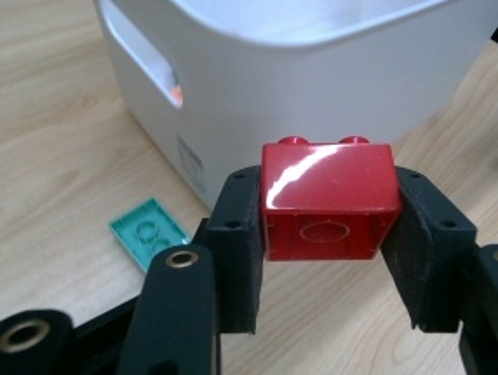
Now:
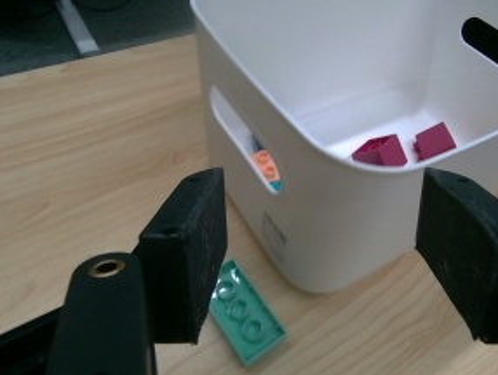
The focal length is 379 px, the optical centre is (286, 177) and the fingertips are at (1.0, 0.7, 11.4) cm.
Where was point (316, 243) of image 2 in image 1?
[231, 157]
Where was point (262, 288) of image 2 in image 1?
[189, 227]
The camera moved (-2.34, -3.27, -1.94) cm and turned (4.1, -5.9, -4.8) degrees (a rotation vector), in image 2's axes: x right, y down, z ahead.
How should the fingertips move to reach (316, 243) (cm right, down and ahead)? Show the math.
Same point in image 1: (231, 157)
Lens distortion: small
Without the rotation = (231, 157) rotated by (-4.1, 5.9, 4.8) degrees = (271, 181)
Shift in y = 181 - 243 = -62 px
Pixels from centre = 181 - 177 = 4 px
Depth = (focal length * move down - pixels from centre * move ahead) / shift = (379 * (-3.27) - 4 * (-1.94)) / (-62) = (-1239.33 - (-7.76)) / (-62) = -1231.57 / (-62) = 19.9 cm
Right of the camera = (x - centre x) * depth / focal length = (316 - 286) * 19.9 / 379 = 1.6 cm
Down from the camera = (y - centre y) * depth / focal length = (243 - 177) * 19.9 / 379 = 3.5 cm
Offset = (right, down, depth) - fingertips = (1.6, 3.5, 19.9) - (1.0, 0.7, 11.4) = (0.6, 2.8, 8.5) cm
If I closed now, would that point be between the fingertips? no
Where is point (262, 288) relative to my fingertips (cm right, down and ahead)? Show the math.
Same point in image 1: (189, 227)
Lens distortion: small
Without the rotation = (189, 227) rotated by (-4.1, 5.9, 4.8) degrees = (224, 247)
Shift in y = 247 - 288 = -41 px
Pixels from centre = 247 - 177 = 70 px
Depth = (focal length * move down - pixels from centre * move ahead) / shift = (379 * (-3.27) - 70 * (-1.94)) / (-41) = (-1239.33 - (-135.8)) / (-41) = -1103.53 / (-41) = 26.9 cm
Right of the camera = (x - centre x) * depth / focal length = (262 - 286) * 26.9 / 379 = -1.7 cm
Down from the camera = (y - centre y) * depth / focal length = (288 - 177) * 26.9 / 379 = 7.9 cm
Offset = (right, down, depth) - fingertips = (-1.7, 7.9, 26.9) - (1.0, 0.7, 11.4) = (-2.7, 7.2, 15.5) cm
If I closed now, would that point be between the fingertips? no
